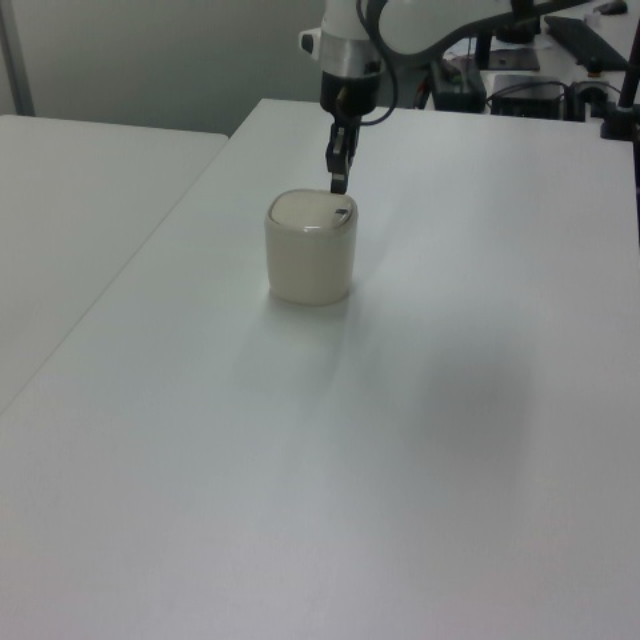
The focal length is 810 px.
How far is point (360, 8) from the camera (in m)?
0.964
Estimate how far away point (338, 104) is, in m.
1.050
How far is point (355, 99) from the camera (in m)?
1.040
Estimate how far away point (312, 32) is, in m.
1.052
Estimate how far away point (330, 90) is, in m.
1.046
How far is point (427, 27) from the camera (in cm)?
86.0
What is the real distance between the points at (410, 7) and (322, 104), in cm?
23.1
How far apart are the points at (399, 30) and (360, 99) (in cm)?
17.4
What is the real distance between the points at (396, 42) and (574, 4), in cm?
17.7
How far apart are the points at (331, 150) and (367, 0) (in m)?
0.189
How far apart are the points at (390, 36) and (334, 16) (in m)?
0.133
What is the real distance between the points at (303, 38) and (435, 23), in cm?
25.6
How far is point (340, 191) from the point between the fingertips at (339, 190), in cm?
1.5
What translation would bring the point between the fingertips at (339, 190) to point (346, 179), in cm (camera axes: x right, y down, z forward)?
0.6, -1.1, -2.2
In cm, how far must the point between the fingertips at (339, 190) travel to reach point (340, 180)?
2.8
